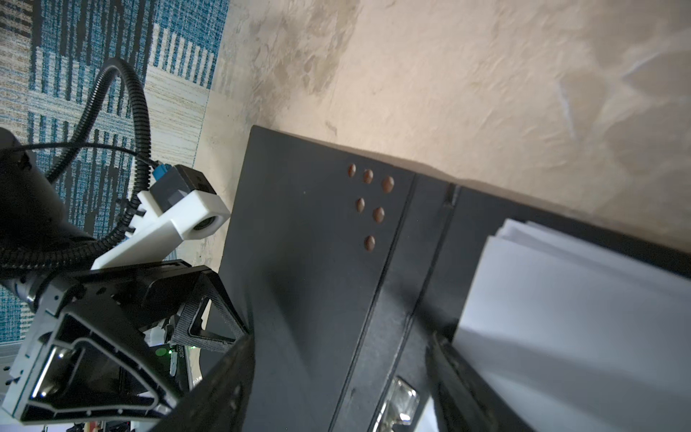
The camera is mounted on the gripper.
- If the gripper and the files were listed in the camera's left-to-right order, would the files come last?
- Yes.
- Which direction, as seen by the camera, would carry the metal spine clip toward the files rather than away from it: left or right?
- Right.
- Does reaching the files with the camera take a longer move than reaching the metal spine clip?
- No.
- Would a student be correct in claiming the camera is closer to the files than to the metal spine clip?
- Yes.
